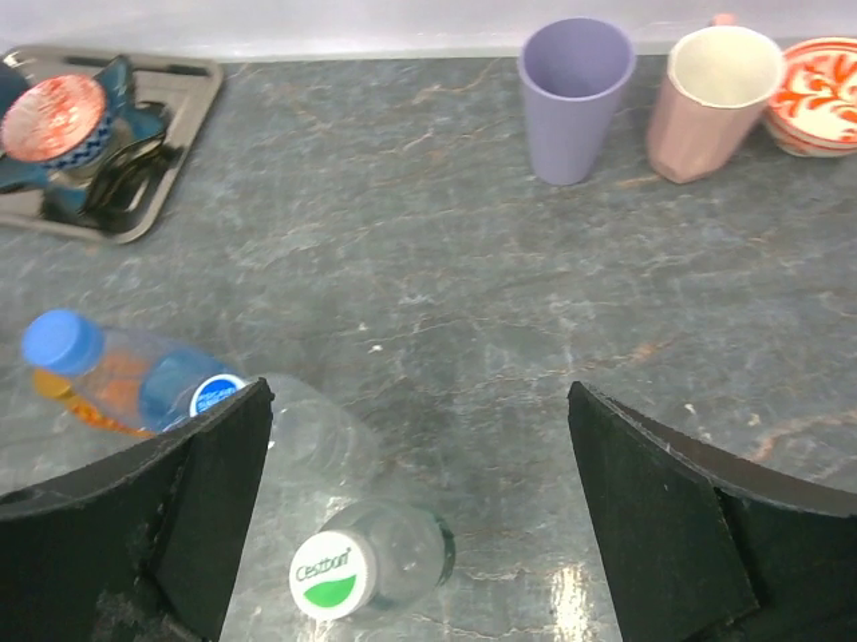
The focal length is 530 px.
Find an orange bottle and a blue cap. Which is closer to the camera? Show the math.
Orange bottle: at (46, 387), depth ≈ 37.9 cm
Blue cap: at (63, 344), depth ≈ 26.5 cm
Compare the depths: 26.5 < 37.9
Closer to the camera: blue cap
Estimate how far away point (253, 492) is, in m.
0.135
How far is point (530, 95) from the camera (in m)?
0.408
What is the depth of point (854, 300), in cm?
42.9
